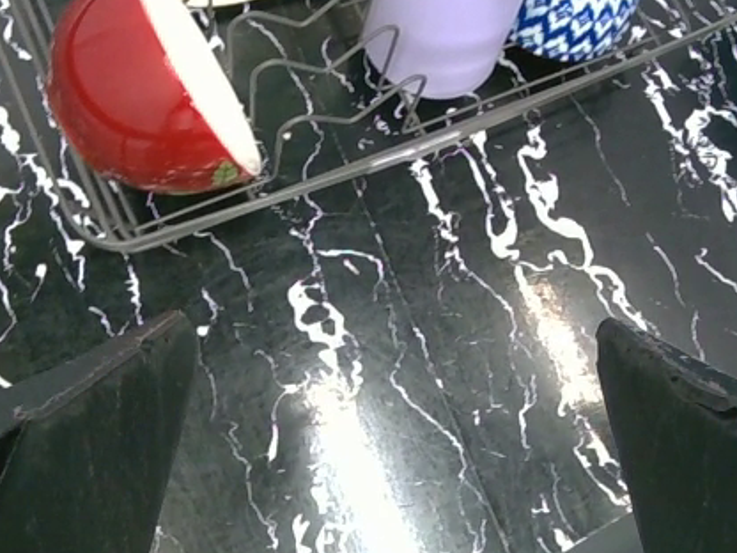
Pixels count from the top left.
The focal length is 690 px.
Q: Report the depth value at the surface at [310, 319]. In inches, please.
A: 15.7 inches
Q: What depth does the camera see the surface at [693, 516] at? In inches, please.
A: 4.0 inches
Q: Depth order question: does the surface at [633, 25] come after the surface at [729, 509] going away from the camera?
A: yes
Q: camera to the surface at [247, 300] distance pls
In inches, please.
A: 15.5 inches
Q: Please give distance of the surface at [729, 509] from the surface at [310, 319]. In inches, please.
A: 12.5 inches
